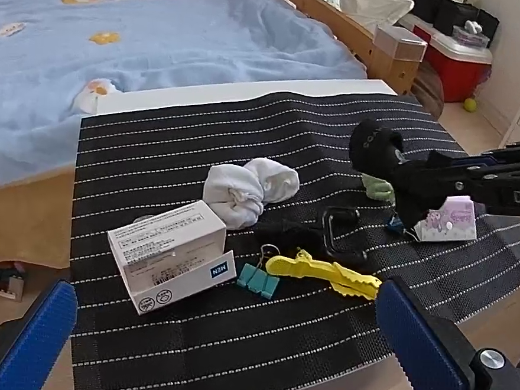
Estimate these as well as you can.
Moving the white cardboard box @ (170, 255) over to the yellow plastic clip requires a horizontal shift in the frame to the right.
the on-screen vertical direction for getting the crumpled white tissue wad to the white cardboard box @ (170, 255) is down
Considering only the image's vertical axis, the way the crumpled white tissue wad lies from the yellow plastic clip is up.
